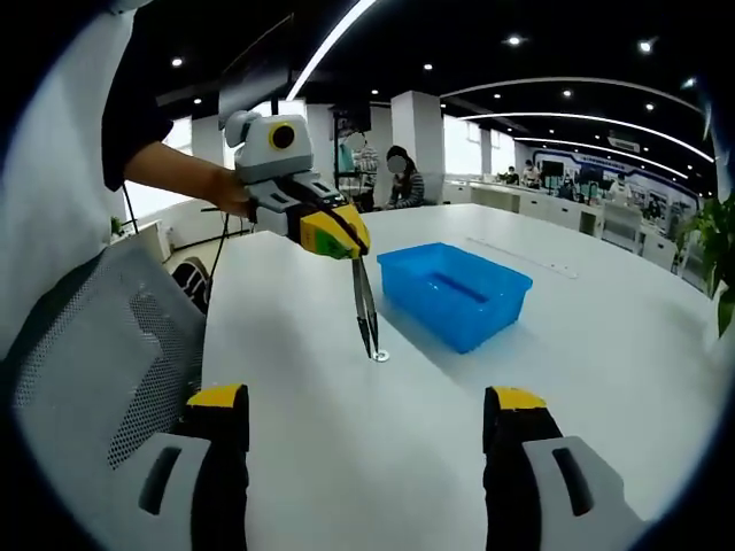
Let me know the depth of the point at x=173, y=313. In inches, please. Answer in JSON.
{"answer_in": 9.4}

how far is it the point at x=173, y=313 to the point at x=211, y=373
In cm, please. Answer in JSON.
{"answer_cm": 12.1}

